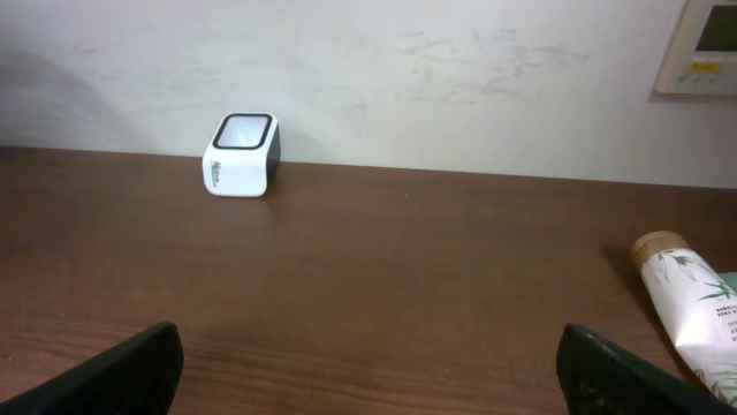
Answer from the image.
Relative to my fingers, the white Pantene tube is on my right.
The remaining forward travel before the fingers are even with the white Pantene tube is 0.179 metres.
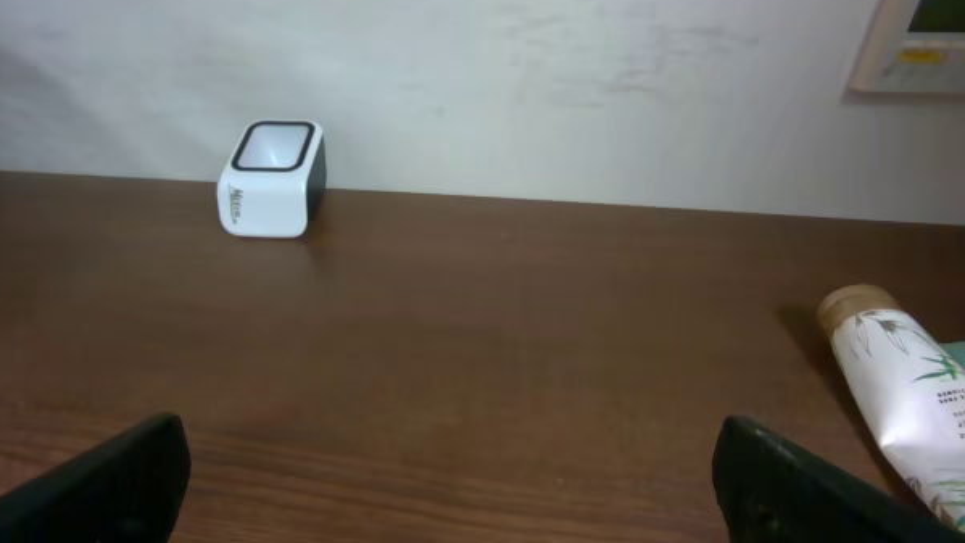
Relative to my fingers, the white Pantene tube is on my right.
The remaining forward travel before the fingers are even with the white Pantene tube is 0.181 metres.
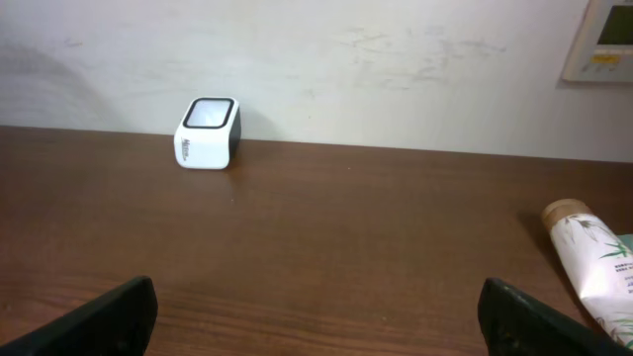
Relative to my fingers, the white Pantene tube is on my right.
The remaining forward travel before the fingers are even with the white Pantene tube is 0.178 metres.
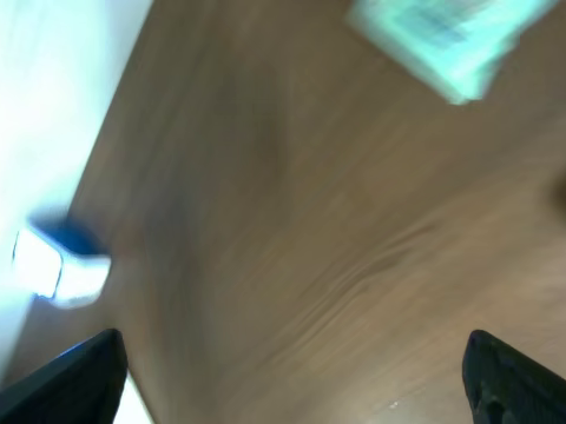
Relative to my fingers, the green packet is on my right.
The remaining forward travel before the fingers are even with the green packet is 0.254 metres.
